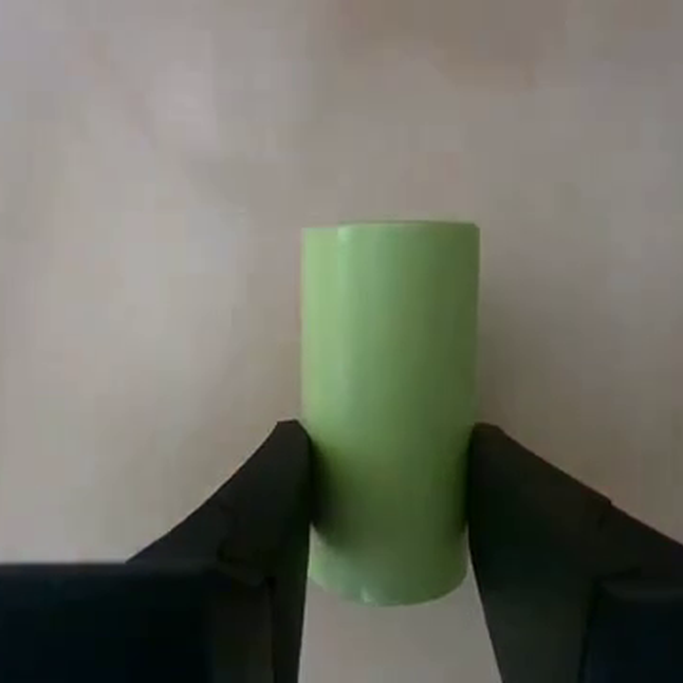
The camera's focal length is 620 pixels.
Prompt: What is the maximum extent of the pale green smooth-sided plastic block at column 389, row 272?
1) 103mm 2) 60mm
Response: 2)

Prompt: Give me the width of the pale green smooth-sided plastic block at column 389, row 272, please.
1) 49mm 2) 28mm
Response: 2)

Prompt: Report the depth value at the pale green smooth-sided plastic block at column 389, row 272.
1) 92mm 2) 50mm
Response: 1)

